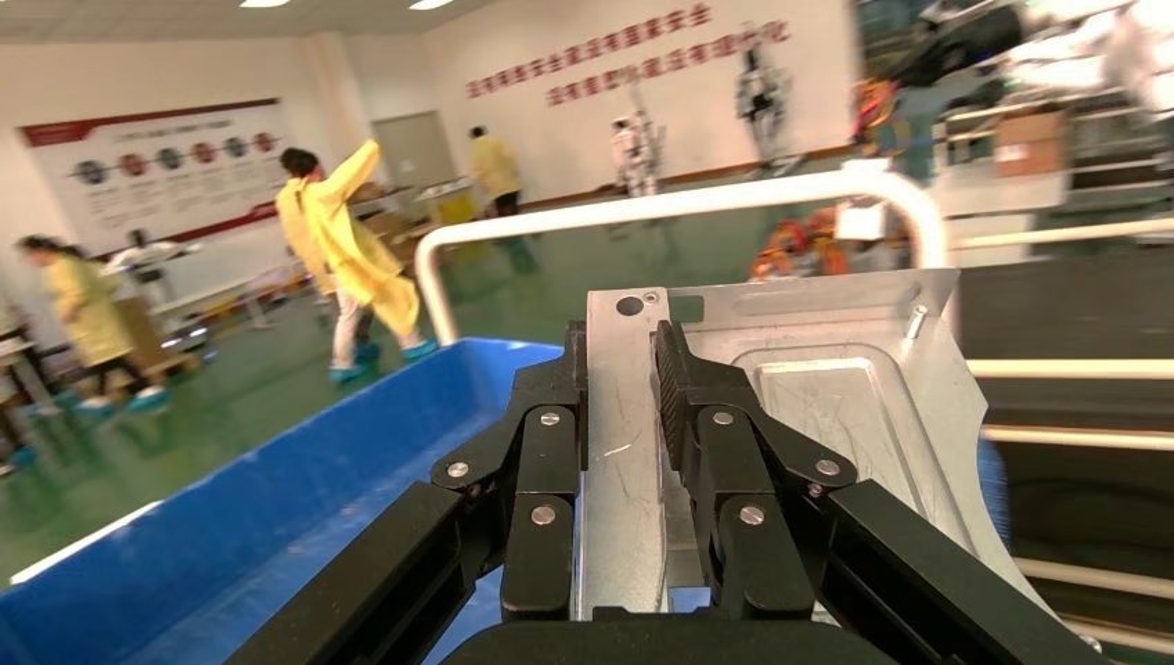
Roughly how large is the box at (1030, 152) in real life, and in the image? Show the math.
True span ≈ 28.8 cm
Opposite edges: (1030, 115), (1030, 173)
Apparent span = 173 - 115 = 58 px
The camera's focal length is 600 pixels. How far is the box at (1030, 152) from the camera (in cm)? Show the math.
Distance from the camera = focal length × true span / apparent span = 600 × 28.8 / 58 = 297.9 cm
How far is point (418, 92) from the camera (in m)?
6.459
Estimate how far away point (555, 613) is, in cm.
7.9
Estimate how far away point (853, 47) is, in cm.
518.8
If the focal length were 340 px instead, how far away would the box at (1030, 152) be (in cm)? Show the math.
Distance from the camera = focal length × true span / apparent span = 340 × 28.8 / 58 = 168.8 cm
